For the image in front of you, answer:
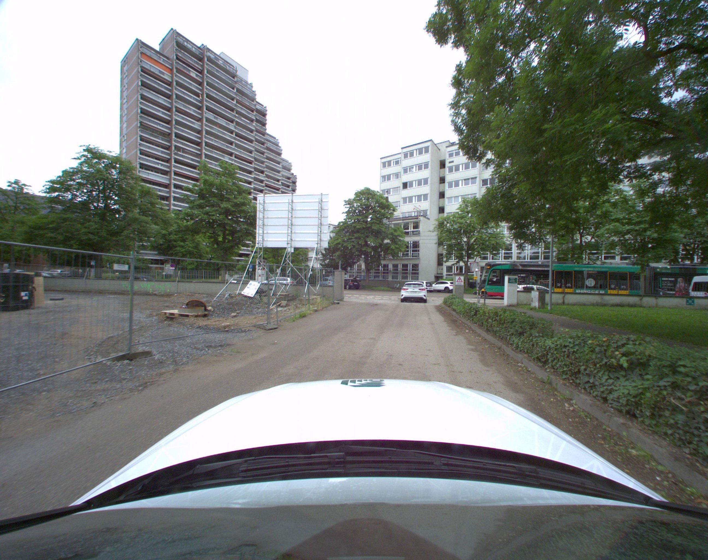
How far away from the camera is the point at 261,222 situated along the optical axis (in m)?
17.8

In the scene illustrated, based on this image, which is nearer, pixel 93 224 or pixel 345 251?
pixel 93 224

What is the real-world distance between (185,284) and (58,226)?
14284mm

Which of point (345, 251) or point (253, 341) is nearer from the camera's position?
point (253, 341)

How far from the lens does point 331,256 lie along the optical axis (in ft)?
137

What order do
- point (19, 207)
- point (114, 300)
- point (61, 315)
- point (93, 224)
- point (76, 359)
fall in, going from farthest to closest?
point (19, 207) > point (93, 224) > point (114, 300) > point (61, 315) > point (76, 359)

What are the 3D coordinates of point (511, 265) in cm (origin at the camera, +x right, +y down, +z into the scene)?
(1365, -112, 2371)

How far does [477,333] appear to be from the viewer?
730 centimetres

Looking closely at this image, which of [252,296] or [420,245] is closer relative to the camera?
[252,296]

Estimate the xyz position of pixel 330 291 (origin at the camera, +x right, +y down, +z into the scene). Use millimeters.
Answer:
(-1899, 837, 17368)

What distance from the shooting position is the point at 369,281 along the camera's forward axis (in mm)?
46708

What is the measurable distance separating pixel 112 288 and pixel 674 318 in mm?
32432

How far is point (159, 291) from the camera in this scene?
19.4 m

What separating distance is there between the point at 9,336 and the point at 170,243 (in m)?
40.1

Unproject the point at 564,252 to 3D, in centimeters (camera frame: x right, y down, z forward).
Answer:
(2717, -342, 3503)

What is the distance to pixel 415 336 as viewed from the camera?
22.8 feet

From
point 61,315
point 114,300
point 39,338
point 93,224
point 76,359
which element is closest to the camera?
point 76,359

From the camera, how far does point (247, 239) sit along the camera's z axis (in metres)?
21.7

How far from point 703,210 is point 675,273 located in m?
18.3

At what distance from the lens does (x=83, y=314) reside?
9.99m

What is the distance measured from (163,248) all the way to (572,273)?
53.8 m

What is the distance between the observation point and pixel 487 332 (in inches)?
268

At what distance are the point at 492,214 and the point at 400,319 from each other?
468 cm
